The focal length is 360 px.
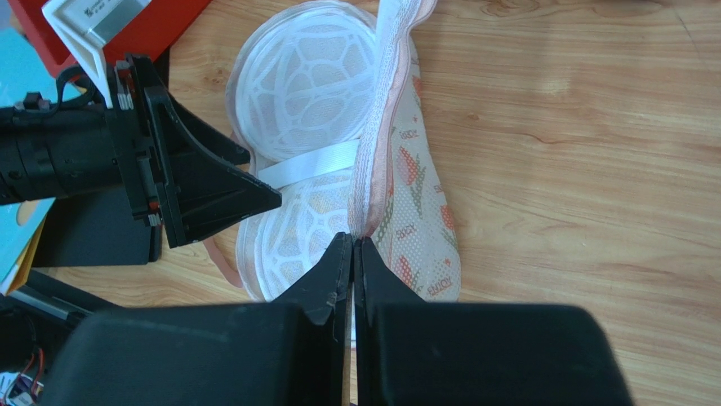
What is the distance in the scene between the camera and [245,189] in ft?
0.854

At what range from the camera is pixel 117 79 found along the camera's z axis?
0.219 metres

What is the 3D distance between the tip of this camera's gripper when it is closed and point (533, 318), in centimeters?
11.8

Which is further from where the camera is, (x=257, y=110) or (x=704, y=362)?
(x=257, y=110)

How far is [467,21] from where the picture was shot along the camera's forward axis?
31.8 centimetres

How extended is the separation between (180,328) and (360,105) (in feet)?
0.983

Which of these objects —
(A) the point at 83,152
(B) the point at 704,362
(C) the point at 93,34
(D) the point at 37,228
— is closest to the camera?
(C) the point at 93,34

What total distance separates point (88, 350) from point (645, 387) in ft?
1.085

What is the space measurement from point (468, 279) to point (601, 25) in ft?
0.744

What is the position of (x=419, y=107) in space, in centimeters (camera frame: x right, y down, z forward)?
(5.5, -8.0, 30.9)

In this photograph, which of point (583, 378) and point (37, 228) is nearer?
point (583, 378)

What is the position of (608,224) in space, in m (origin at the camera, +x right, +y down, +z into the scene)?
(0.187, 0.016, 0.266)

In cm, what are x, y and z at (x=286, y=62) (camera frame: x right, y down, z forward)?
(-6.4, -13.0, 33.9)

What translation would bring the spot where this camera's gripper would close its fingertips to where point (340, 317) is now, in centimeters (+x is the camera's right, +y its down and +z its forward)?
(-0.2, 0.6, -7.6)

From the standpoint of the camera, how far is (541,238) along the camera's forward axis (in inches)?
10.99

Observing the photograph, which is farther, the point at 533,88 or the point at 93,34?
the point at 533,88

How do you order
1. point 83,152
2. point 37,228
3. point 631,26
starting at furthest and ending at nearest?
point 37,228 → point 631,26 → point 83,152

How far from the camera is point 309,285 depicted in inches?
3.63

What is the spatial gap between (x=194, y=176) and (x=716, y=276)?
35.4 centimetres

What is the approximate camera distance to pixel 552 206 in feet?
0.916

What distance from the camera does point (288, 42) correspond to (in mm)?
340

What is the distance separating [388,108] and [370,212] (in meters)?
0.043

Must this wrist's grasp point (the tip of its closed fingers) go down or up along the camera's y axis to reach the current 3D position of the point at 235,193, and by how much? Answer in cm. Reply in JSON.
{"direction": "up", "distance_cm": 2.3}

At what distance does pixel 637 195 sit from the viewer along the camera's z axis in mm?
262

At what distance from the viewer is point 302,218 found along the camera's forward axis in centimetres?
31.4

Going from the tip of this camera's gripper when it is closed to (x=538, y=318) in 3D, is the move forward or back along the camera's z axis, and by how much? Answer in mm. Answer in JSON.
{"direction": "back", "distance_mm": 116}

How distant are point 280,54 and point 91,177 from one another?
0.193 metres
